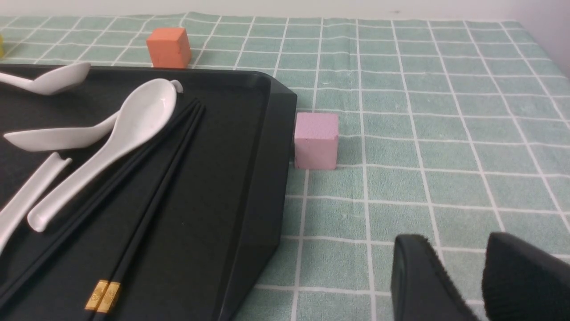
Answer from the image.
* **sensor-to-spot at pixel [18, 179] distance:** 359 mm
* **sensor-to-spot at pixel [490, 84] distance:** 463 mm
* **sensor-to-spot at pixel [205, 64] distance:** 527 mm
